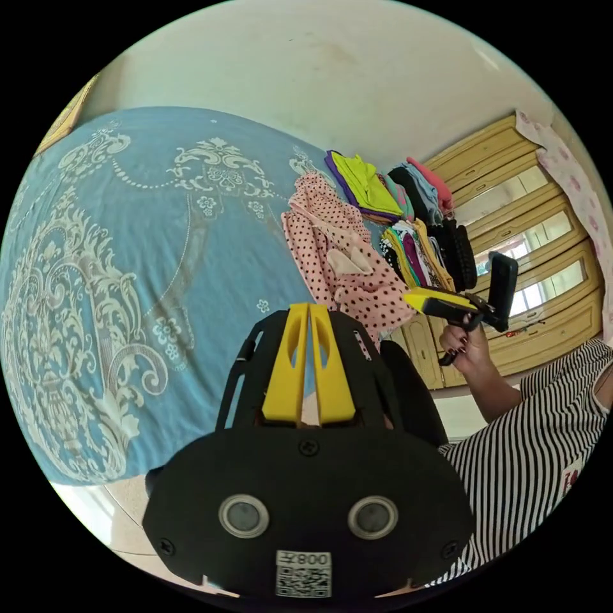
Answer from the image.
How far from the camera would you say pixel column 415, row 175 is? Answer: Approximately 0.870 m
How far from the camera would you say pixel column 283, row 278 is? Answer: Approximately 0.377 m
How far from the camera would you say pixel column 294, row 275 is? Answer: Approximately 0.393 m
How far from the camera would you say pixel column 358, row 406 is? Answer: Approximately 0.064 m
